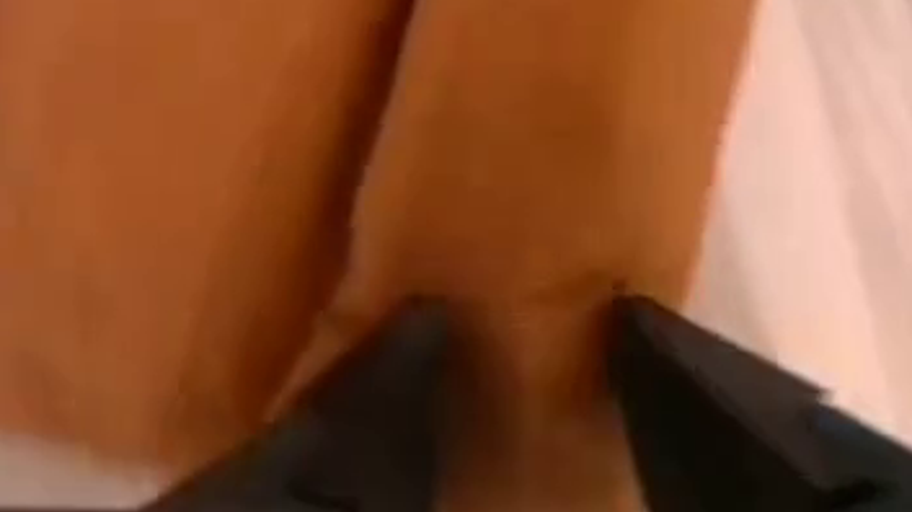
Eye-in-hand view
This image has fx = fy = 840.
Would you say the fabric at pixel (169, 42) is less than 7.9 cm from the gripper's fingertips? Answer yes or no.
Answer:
yes
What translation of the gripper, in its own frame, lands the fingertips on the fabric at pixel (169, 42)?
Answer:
left: 4.6 cm / up: 3.9 cm / forward: 0.9 cm
